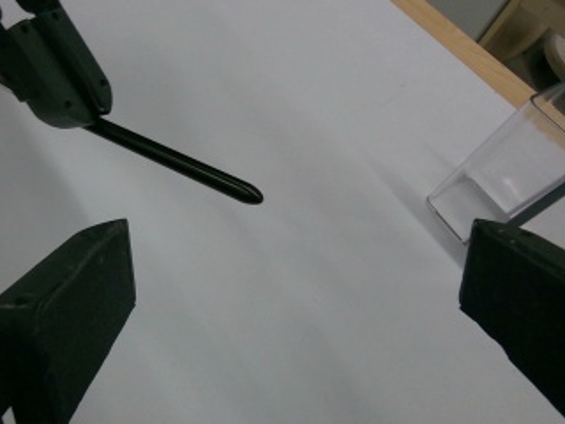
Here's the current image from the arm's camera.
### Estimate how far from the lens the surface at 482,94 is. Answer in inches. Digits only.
15

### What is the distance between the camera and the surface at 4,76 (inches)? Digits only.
5

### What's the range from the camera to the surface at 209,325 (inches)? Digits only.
8

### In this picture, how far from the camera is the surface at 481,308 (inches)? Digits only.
4

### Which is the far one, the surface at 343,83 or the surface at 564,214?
surface at 343,83

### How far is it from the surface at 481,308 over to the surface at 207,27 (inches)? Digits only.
13

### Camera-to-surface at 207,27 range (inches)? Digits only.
13

